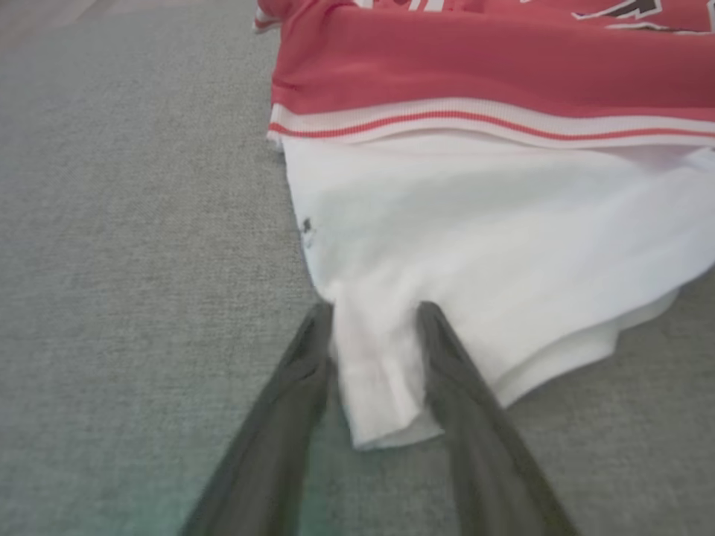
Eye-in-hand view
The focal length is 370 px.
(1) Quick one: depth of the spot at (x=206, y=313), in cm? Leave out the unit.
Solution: 10.4
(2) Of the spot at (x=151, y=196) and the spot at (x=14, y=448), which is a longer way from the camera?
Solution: spot at (x=151, y=196)
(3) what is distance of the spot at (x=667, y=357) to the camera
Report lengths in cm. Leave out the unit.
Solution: 8.8
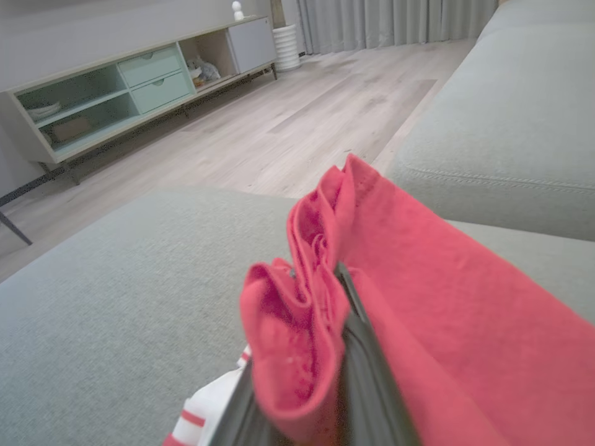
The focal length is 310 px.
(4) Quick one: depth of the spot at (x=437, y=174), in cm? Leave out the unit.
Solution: 42.7
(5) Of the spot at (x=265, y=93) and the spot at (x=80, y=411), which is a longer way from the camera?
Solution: spot at (x=265, y=93)
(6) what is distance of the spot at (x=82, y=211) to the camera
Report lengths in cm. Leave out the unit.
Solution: 141.3
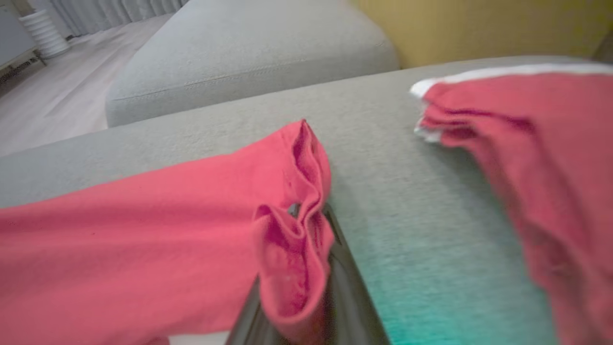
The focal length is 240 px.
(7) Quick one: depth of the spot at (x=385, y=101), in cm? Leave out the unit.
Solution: 19.3
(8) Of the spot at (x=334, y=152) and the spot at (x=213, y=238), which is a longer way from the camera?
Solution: spot at (x=334, y=152)
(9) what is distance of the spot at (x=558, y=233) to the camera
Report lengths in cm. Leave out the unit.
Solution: 7.4
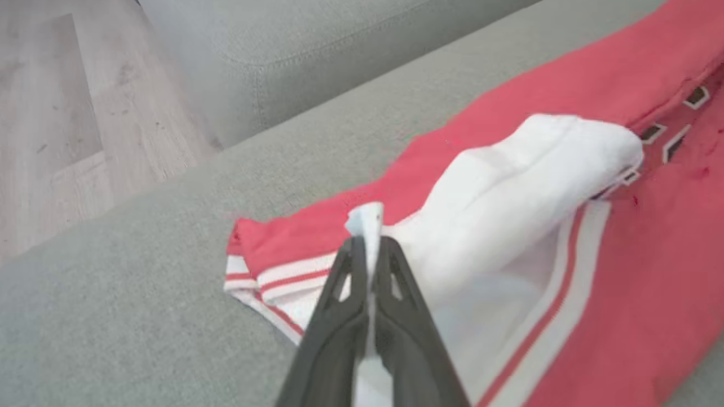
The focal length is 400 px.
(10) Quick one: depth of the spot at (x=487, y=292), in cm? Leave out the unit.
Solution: 15.6
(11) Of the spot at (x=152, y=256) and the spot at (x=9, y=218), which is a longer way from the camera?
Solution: spot at (x=9, y=218)
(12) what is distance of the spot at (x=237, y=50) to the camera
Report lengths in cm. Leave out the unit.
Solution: 48.3
